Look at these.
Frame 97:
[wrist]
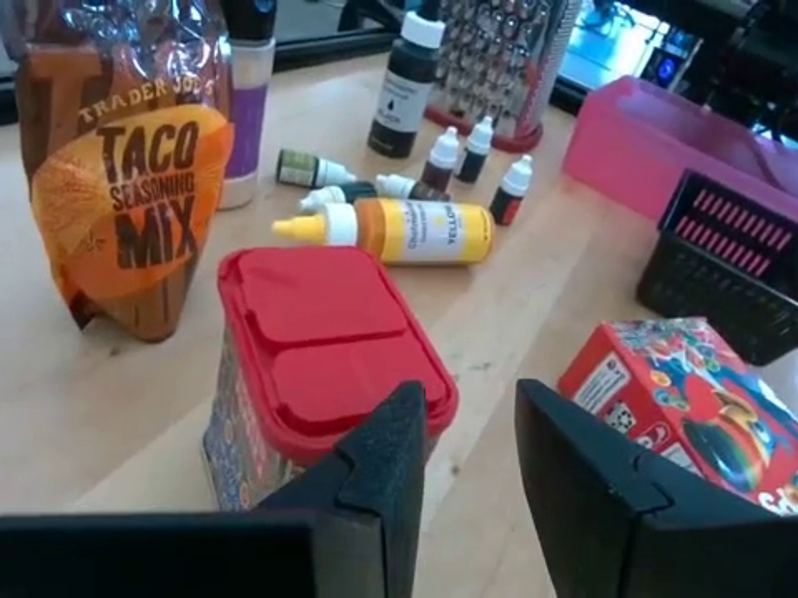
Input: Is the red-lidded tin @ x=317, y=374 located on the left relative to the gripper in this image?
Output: yep
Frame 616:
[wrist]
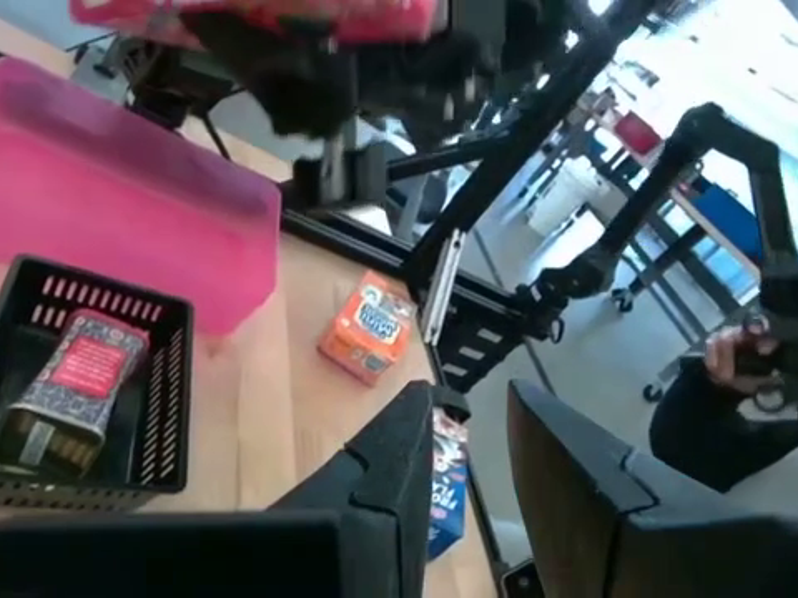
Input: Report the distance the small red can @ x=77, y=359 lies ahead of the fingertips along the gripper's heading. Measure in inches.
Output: around 6.6 inches
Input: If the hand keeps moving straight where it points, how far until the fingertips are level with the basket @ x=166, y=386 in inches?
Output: around 8.5 inches
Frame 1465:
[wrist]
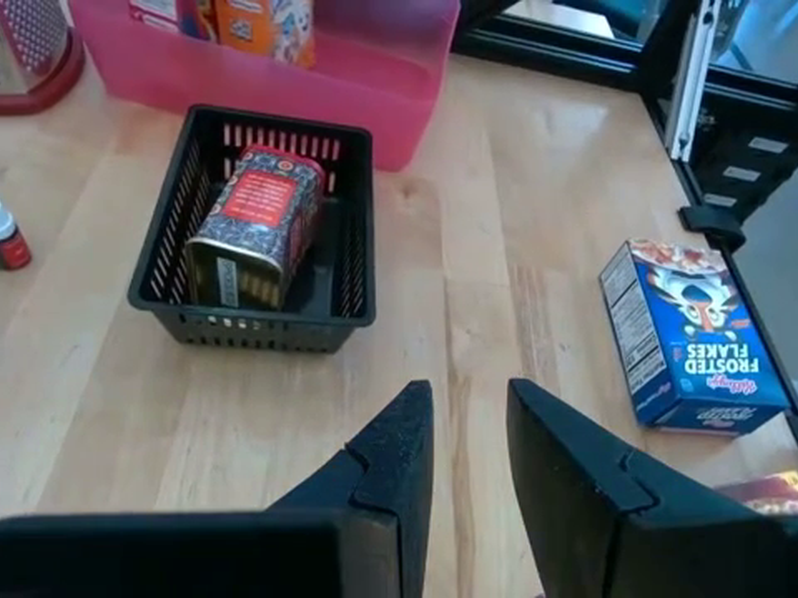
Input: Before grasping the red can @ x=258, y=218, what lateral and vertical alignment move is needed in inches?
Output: left by 3.5 inches; up by 0.2 inches
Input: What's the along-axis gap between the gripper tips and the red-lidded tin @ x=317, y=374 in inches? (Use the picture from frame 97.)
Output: around 0.3 inches
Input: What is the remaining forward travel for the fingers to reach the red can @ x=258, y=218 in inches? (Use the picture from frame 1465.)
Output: around 6.4 inches
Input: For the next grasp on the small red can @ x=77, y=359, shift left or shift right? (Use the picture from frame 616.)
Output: left
